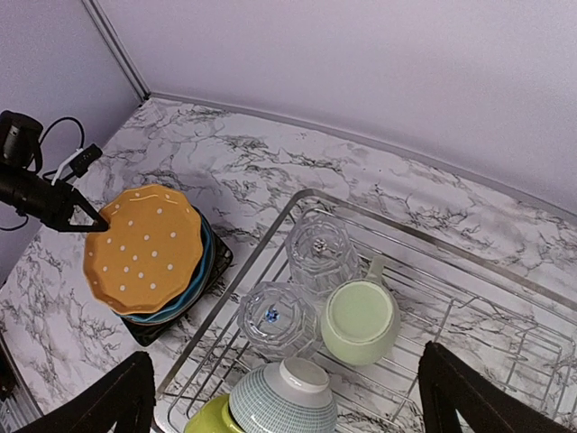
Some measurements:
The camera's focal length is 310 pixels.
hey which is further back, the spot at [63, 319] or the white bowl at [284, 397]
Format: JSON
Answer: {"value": "spot at [63, 319]"}
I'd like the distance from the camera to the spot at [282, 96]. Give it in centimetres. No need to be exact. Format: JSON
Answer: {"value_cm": 56}
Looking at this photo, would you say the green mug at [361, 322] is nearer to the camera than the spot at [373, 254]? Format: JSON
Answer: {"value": true}
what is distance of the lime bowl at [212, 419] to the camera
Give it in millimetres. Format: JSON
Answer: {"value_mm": 236}
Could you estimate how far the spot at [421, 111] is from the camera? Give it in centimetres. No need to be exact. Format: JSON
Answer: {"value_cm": 42}
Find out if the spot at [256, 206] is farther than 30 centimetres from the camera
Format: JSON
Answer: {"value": true}
